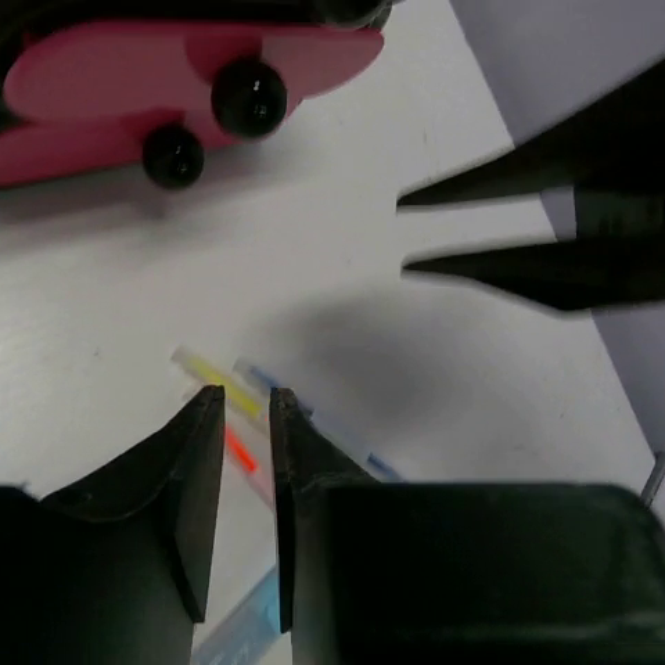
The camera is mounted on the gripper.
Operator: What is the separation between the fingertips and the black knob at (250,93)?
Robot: 12.2 cm
